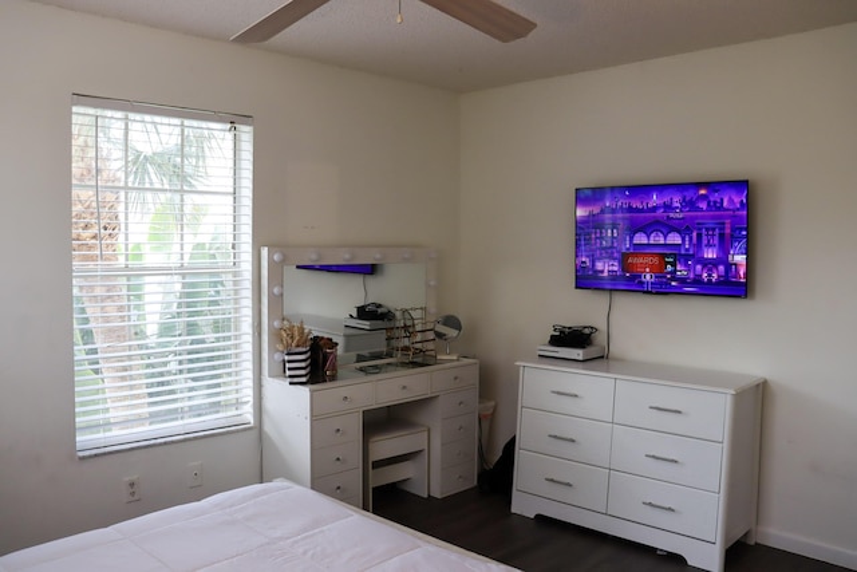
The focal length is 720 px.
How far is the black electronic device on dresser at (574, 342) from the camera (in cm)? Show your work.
Endpoints: (537, 347), (605, 349)
Physical size: about 38.6 cm
Size in pixels = sqrt((605 - 537)^2 + (349 - 347)^2) = 68 px
Distance = focal length * physical size / size in pixels = 720 * 38.6 / 68 = 408.7 cm
